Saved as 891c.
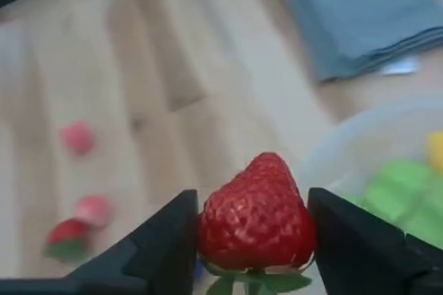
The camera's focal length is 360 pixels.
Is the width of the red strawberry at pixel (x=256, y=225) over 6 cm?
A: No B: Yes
A: No
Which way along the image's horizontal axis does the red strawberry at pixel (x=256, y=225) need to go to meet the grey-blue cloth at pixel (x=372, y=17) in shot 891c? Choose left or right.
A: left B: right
B: right
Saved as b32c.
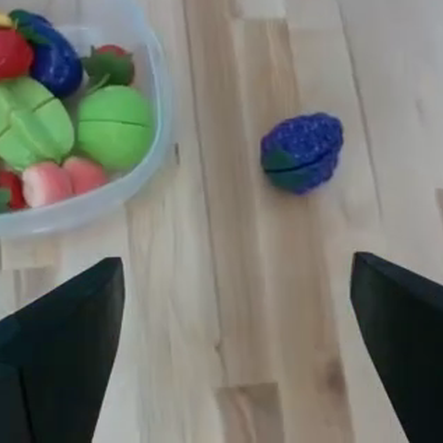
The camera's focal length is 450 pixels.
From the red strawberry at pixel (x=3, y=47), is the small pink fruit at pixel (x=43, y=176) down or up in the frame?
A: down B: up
A: down
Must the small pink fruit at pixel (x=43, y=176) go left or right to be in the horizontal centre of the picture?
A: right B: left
A: right
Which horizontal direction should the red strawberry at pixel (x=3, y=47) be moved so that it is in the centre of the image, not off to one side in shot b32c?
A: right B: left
A: right
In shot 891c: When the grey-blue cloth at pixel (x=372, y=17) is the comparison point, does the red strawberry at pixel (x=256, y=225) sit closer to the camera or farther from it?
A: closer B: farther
A: closer
